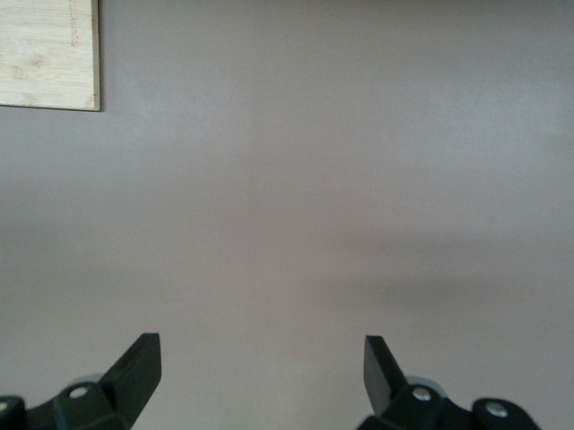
> Can the camera see the board right now?
Yes
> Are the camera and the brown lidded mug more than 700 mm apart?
I can't tell, because I don't see any brown lidded mug.
